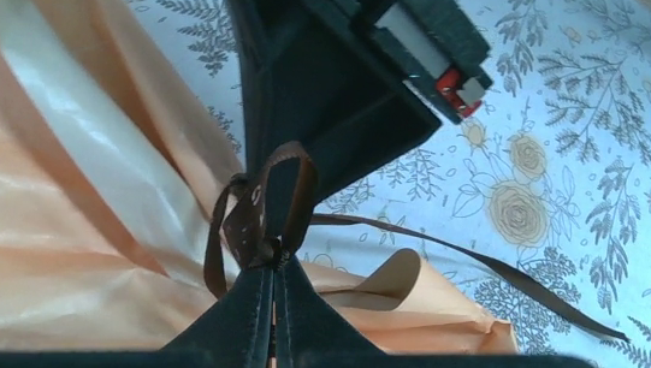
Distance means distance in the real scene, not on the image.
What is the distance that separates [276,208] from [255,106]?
0.038 meters

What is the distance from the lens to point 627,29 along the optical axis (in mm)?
413

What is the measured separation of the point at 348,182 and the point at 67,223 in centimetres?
10.9

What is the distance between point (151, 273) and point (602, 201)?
0.933ft

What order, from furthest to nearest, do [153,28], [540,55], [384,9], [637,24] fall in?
1. [637,24]
2. [540,55]
3. [153,28]
4. [384,9]

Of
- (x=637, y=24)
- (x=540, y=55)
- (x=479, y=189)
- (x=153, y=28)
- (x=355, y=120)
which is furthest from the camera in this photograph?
(x=637, y=24)

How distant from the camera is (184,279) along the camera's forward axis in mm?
189

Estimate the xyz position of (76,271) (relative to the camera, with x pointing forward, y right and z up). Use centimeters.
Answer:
(17.1, -8.6, -3.0)

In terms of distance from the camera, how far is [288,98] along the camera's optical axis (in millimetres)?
165

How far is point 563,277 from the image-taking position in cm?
30.6

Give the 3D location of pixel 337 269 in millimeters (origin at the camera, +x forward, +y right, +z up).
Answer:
(256, 5, -43)

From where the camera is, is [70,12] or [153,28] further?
[153,28]

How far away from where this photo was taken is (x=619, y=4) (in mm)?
421

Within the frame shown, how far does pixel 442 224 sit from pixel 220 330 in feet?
0.721

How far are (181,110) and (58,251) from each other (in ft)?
0.237

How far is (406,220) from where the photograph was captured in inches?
11.15

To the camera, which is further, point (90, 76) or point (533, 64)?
point (533, 64)

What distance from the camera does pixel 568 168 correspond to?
1.110ft

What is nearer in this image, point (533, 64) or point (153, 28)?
point (153, 28)

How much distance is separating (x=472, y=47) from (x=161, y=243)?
125mm

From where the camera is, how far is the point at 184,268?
0.189 metres

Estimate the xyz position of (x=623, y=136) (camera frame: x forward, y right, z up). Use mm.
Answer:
(367, 202, 32)

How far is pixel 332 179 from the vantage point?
0.627 feet
